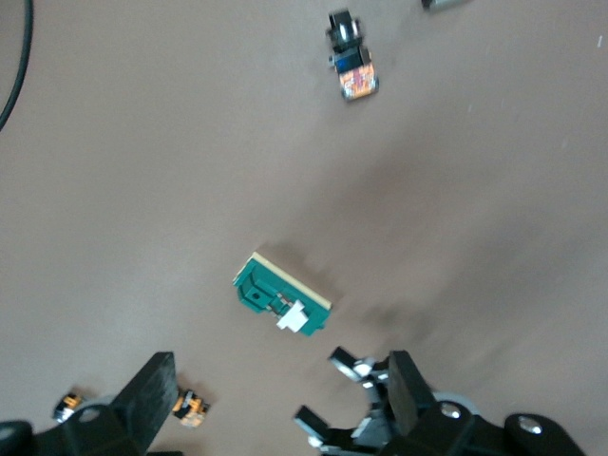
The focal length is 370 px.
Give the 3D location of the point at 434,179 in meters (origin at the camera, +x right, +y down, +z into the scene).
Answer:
(0.139, -0.055, 0.398)

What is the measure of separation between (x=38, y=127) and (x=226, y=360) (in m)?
0.38

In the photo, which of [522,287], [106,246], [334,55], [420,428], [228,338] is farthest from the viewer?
[228,338]

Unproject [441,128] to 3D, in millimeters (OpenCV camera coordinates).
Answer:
(139, -104, 378)

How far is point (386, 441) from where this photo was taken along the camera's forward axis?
321 millimetres

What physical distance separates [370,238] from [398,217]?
4.1cm

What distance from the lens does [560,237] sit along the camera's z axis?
406 mm

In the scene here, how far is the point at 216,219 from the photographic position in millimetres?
442

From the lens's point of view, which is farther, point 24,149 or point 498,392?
point 498,392

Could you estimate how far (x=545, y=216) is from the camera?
0.40 m

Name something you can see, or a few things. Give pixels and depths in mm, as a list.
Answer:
- switch (284, 295): 434 mm

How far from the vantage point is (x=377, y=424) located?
1.060 ft

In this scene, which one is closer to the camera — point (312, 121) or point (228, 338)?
point (312, 121)

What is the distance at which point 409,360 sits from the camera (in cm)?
13.8

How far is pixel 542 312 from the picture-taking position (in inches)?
17.40

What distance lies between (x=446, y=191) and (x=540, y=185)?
96 mm

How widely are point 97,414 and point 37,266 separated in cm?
49.7

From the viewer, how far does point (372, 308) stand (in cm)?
46.5
